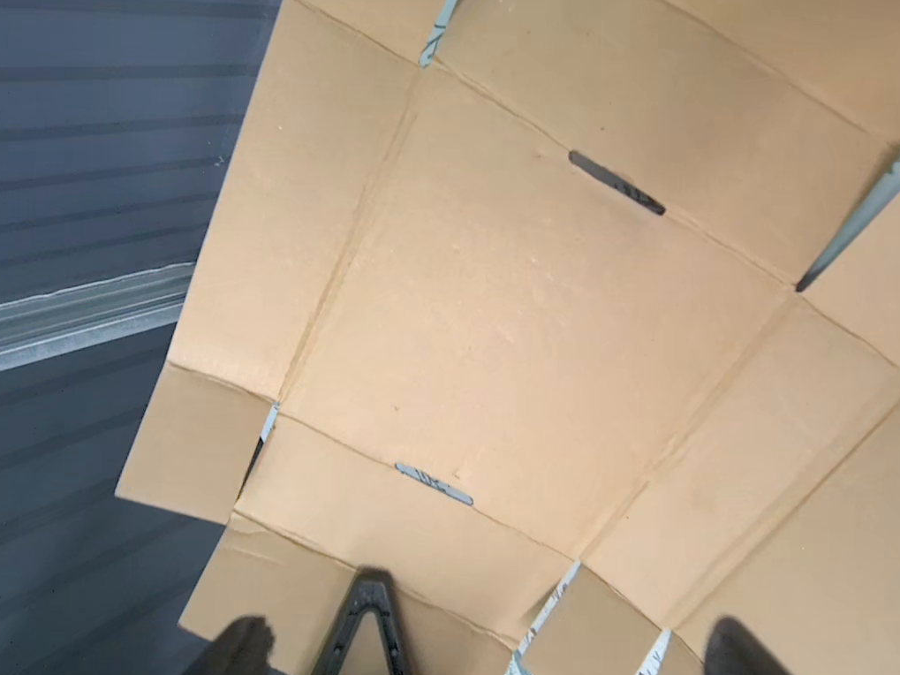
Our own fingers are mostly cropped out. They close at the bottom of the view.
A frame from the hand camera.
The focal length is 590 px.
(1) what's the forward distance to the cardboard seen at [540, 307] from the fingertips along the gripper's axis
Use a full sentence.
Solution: The axial distance from the jaws to the cardboard seen at [540, 307] is 15.6 cm.
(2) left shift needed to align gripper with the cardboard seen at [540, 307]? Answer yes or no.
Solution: no
